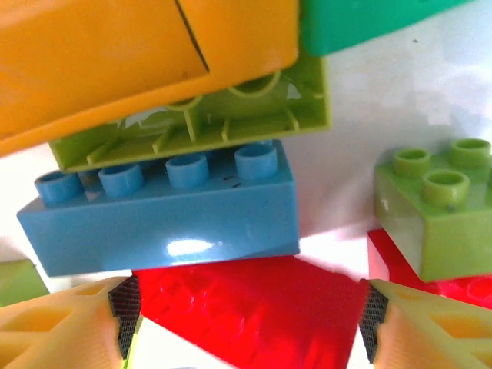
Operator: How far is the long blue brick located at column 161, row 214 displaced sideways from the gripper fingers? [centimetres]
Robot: Left 1.9 cm
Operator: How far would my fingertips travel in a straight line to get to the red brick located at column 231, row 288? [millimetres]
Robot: 8 mm
